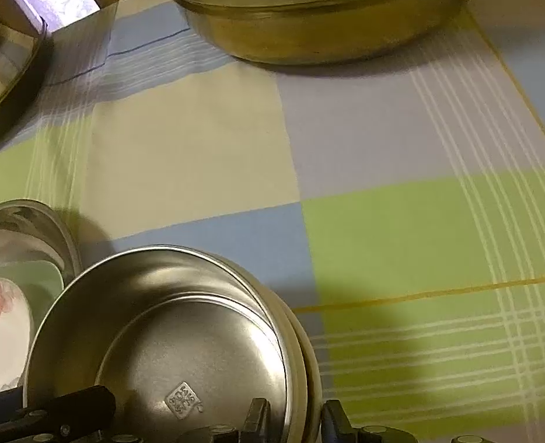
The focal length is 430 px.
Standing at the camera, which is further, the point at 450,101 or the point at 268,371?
the point at 450,101

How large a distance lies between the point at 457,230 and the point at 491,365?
8.0cm

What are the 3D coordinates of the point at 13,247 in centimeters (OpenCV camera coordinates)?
(-20.8, 1.1, 30.5)

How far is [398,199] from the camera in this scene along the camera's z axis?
25.5cm

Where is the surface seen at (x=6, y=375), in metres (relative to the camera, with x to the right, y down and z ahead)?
(-0.201, 0.104, 0.266)

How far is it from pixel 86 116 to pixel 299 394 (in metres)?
0.35

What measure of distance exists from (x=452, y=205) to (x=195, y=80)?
0.23 metres

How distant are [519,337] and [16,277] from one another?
0.35 metres

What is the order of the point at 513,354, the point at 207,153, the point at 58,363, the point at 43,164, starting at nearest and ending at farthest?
1. the point at 58,363
2. the point at 513,354
3. the point at 207,153
4. the point at 43,164

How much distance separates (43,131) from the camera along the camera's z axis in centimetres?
38.8

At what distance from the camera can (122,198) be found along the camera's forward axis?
12.32 inches

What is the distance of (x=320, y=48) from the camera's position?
0.934 feet

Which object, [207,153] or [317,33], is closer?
[317,33]

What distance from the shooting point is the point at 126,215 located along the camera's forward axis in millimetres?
304

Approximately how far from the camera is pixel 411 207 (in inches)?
9.88

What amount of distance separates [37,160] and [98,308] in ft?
0.91

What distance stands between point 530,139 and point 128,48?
0.37m

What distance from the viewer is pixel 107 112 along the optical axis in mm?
368

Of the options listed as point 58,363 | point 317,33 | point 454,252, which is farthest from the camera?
point 317,33

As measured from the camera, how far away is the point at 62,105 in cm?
39.9

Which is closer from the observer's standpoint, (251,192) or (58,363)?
(58,363)

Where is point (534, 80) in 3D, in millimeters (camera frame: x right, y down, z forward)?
(192, -116, 274)

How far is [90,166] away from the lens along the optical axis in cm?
34.0
